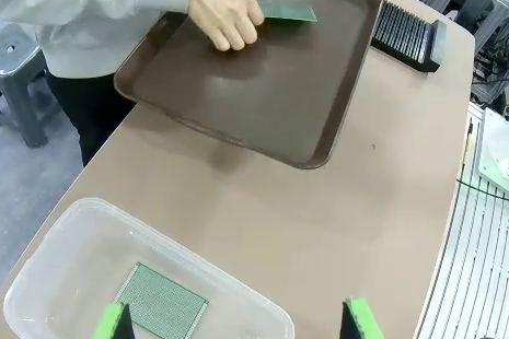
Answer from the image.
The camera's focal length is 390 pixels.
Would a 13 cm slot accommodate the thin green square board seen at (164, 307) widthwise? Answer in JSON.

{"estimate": true}

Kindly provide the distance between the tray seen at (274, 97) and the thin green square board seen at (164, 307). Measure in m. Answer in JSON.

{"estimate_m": 0.325}

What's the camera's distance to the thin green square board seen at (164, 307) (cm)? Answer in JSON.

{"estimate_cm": 52.9}

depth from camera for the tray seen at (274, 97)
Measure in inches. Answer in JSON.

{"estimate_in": 20.2}

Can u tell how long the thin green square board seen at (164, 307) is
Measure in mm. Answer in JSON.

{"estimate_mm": 119}

